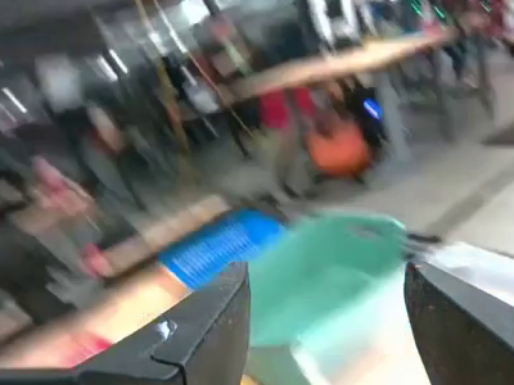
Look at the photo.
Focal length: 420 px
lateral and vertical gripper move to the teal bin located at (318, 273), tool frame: 1 cm to the right, then 18 cm down
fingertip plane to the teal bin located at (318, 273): 33 cm
